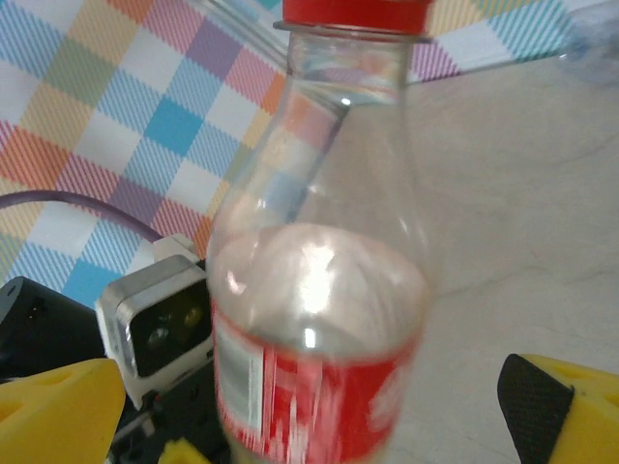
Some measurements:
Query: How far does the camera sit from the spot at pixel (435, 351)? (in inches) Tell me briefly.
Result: Roughly 16.9 in.
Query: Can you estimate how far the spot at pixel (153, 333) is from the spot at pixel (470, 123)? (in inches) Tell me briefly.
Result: approx 20.3 in
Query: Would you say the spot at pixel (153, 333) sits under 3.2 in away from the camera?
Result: no
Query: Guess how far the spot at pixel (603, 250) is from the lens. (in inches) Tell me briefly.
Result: The camera is 13.4 in from the spot at pixel (603, 250).
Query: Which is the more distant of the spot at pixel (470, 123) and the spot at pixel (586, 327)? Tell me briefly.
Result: My answer is the spot at pixel (470, 123).
